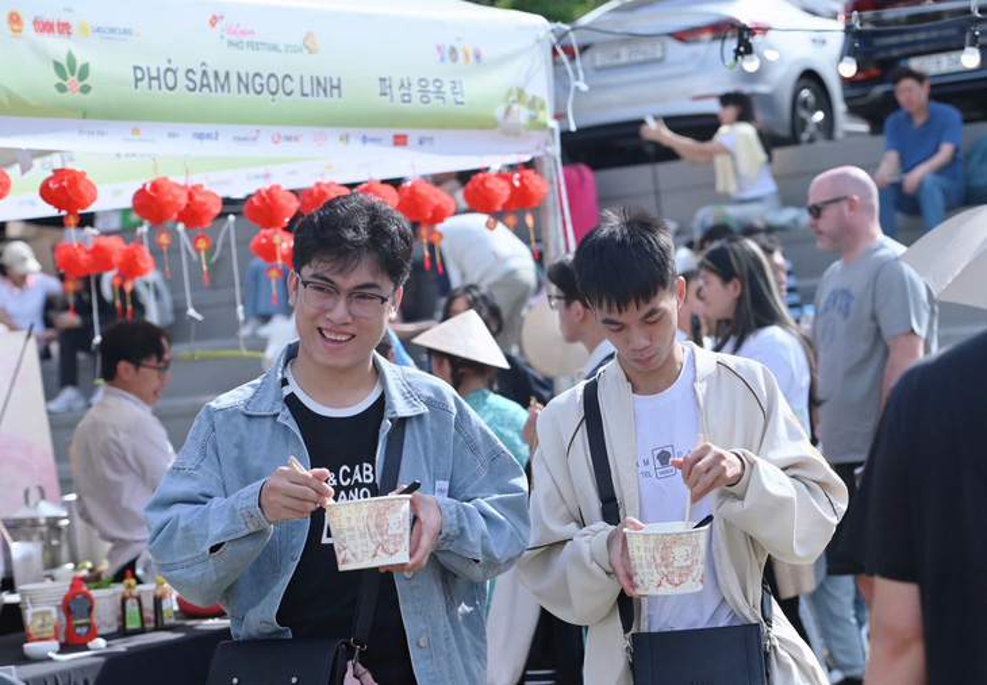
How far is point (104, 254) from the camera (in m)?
7.188
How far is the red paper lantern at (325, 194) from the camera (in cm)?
584.0
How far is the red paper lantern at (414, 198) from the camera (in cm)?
606.2
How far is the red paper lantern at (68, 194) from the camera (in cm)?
525.4
